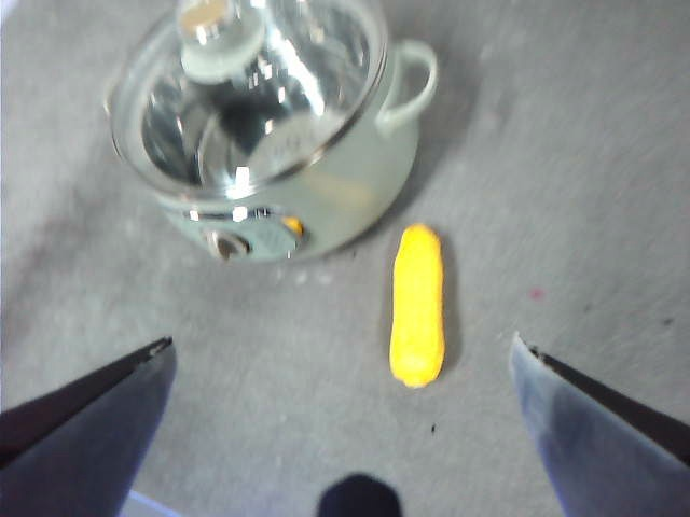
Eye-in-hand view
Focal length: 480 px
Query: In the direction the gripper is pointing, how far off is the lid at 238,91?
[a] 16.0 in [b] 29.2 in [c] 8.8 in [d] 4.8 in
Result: [a]
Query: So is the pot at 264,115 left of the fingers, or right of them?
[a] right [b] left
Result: [b]
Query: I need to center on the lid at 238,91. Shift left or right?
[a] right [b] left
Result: [b]
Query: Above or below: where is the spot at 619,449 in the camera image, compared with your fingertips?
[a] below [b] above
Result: [a]
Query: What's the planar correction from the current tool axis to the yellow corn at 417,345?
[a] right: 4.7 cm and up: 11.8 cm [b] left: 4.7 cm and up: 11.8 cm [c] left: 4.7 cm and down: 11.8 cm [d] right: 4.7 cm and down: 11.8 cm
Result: [d]
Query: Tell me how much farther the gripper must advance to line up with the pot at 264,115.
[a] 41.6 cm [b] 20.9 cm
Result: [a]
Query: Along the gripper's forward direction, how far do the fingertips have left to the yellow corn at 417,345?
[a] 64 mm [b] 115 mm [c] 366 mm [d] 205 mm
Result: [d]
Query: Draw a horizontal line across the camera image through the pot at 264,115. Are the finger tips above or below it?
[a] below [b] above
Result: [a]
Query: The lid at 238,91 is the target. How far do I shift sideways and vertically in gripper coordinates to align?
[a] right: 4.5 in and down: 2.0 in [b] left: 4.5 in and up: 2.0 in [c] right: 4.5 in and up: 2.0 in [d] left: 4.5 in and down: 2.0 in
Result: [b]
